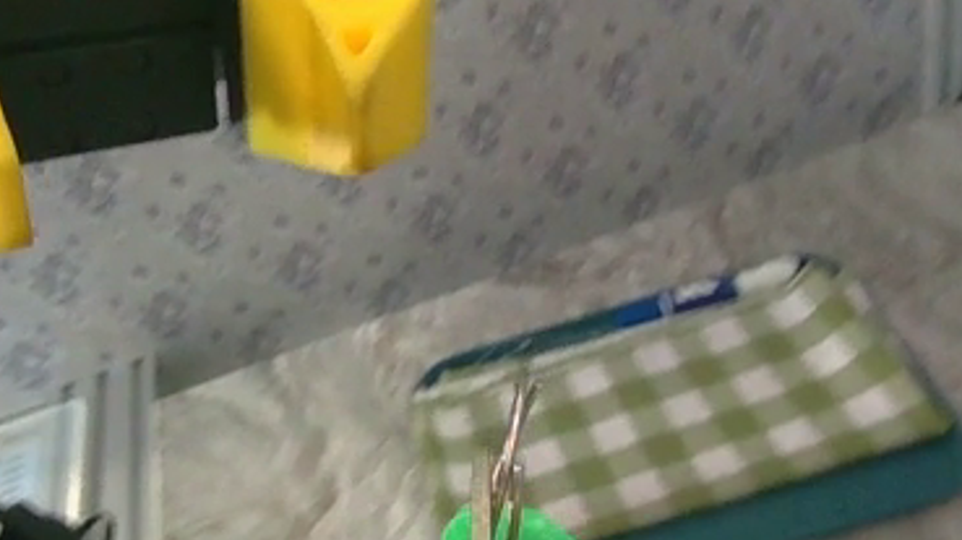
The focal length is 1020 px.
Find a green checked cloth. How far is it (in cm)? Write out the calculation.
Location: (765, 390)
Opposite edges: (442, 480), (889, 338)
Size in pixels = sqrt((889 - 442)^2 + (480 - 338)^2) = 469 px
True size ≈ 29.2 cm
Distance = focal length * true size / size in pixels = 1020 * 29.2 / 469 = 63.5 cm
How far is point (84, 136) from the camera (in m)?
0.21
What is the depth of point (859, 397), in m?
0.61
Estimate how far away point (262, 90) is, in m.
0.19
